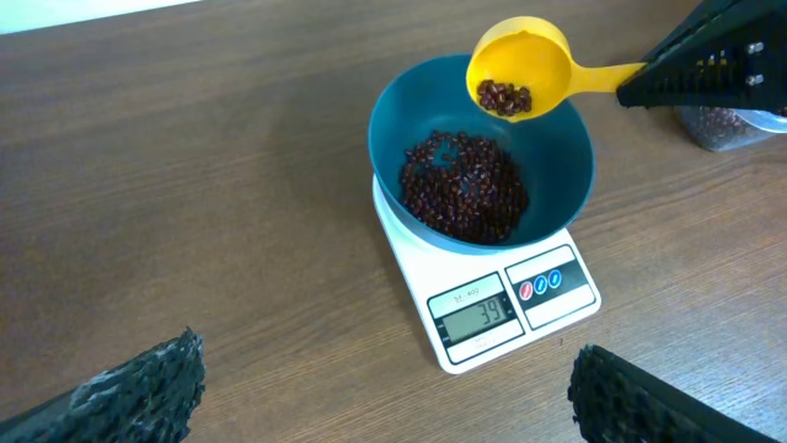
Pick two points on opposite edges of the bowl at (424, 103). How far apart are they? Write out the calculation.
True size: about 16.6 cm
Edge pixels: (373, 112), (580, 210)
Apparent size = sqrt((580 - 373)^2 + (210 - 112)^2) = 229 px
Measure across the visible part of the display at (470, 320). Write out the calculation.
True size: about 5.1 cm
Edge pixels: (446, 331), (502, 307)
Apparent size = sqrt((502 - 446)^2 + (331 - 307)^2) = 61 px
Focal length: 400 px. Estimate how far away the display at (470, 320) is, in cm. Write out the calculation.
Distance from the camera = focal length * true size / apparent size = 400 * 5.1 / 61 = 33.4 cm
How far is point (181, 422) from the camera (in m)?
0.09
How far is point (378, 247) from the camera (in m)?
0.36
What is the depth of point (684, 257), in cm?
38.6
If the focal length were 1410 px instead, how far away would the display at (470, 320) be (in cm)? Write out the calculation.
Distance from the camera = focal length * true size / apparent size = 1410 * 5.1 / 61 = 117.9 cm
